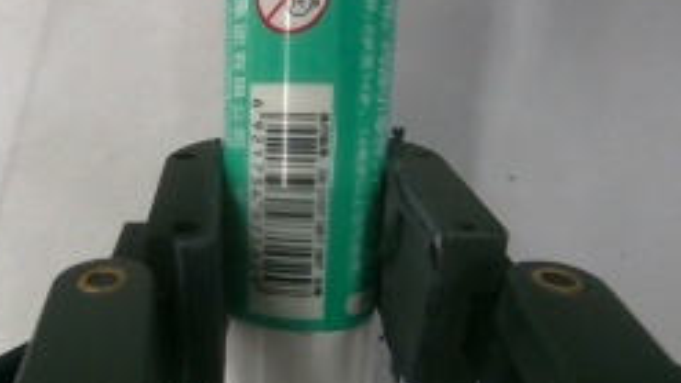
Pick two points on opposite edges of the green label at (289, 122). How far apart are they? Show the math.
Actual size ≈ 2.2 cm
Endpoints: (227, 122), (390, 124)
Size in the image = sqrt((390 - 227)^2 + (124 - 122)^2) = 163 px
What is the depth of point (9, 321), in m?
0.152
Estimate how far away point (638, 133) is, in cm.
12.2
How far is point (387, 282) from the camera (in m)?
0.085
